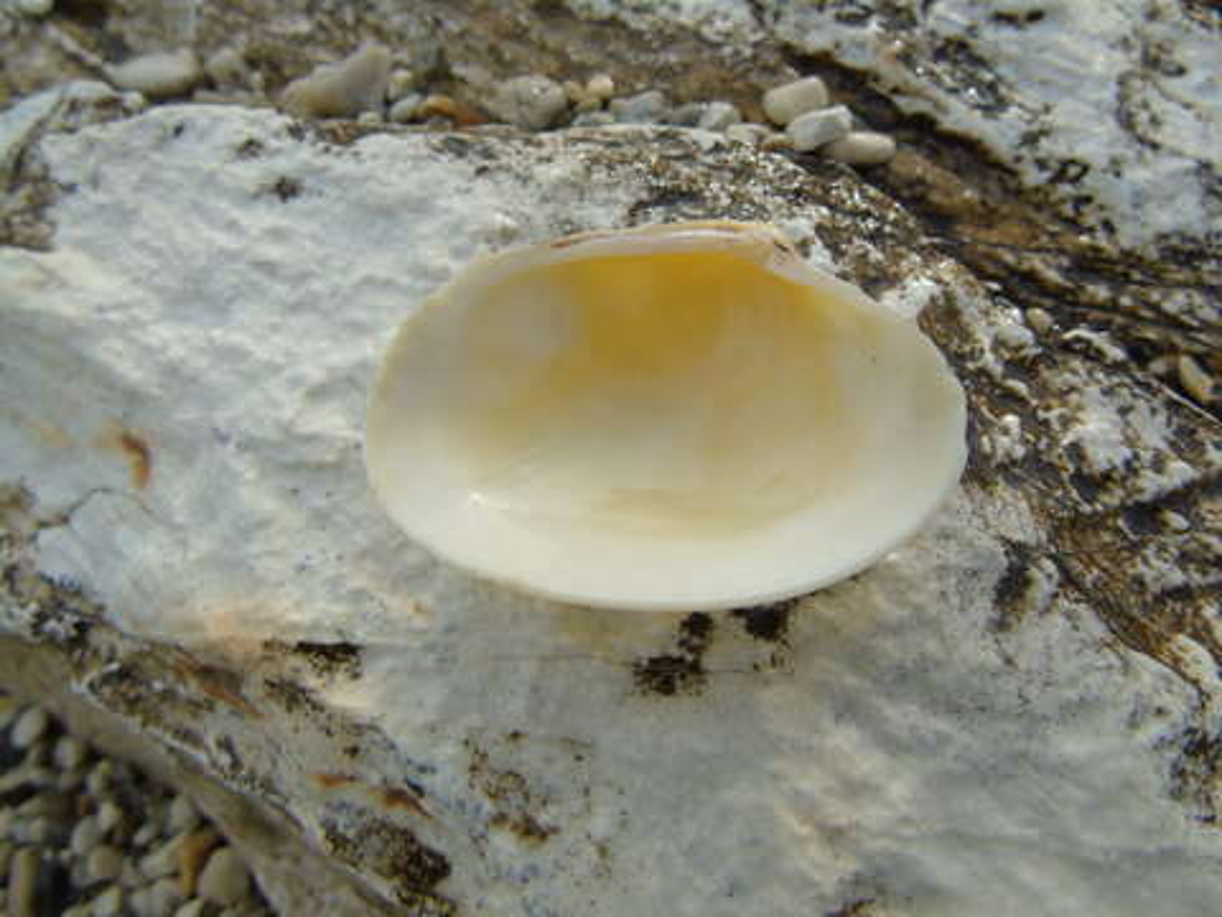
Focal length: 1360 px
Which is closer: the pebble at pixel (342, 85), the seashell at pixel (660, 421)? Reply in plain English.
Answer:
Measured from the camera, the closer of the pebble at pixel (342, 85) and the seashell at pixel (660, 421) is the seashell.
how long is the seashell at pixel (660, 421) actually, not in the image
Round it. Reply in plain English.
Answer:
In real life, the seashell at pixel (660, 421) is about 4 cm long.
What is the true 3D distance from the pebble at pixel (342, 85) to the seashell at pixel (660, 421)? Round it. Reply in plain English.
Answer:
The vector from the pebble at pixel (342, 85) to the seashell at pixel (660, 421) has a length of 5 cm.
